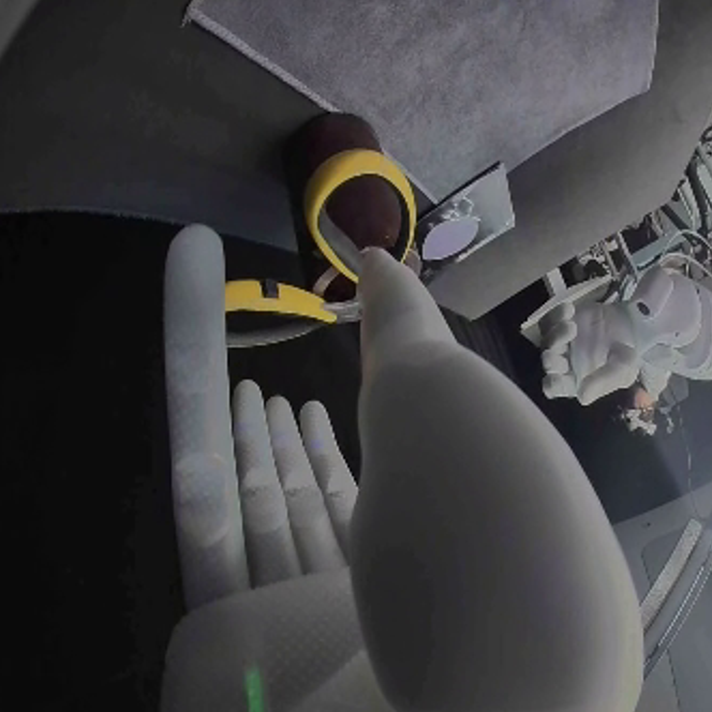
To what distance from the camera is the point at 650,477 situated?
141.4 centimetres

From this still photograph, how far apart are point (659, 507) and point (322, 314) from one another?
2.83 meters

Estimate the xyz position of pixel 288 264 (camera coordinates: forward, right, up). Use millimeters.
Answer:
(297, -70, 76)

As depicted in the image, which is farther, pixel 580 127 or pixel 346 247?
pixel 580 127

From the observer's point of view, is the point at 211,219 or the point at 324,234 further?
the point at 211,219

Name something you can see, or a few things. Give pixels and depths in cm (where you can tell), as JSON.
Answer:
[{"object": "scissors", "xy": [352, 226], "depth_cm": 16.8}, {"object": "mat", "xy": [457, 22]}, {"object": "cup", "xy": [337, 142], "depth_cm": 18.4}, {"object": "packet", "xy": [464, 230], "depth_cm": 36.3}]

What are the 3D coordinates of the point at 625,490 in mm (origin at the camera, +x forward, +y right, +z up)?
(1555, 2172, -800)

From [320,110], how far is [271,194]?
72 millimetres

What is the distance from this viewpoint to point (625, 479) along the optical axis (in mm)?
1566

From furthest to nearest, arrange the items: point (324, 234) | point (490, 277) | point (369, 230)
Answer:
point (490, 277), point (369, 230), point (324, 234)

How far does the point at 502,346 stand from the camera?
6.980 feet

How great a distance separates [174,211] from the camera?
0.668 ft

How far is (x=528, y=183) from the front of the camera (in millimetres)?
319

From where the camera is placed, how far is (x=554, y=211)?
38.5cm

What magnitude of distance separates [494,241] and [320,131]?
13.61 inches

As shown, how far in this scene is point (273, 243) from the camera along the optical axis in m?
0.28

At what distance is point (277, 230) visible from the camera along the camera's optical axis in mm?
273

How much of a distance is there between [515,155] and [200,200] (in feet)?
1.03
